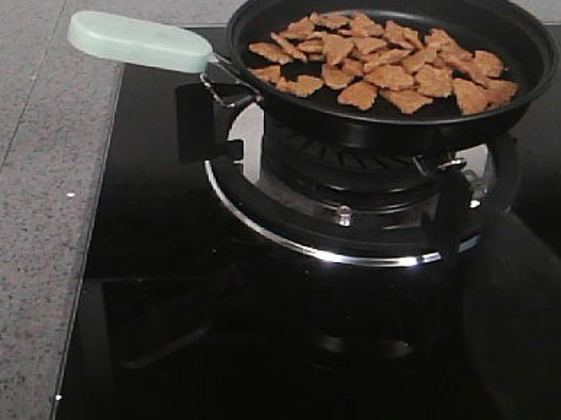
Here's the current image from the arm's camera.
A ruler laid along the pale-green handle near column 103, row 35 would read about 6.2 centimeters.
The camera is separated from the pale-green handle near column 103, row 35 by 30.3 centimeters.
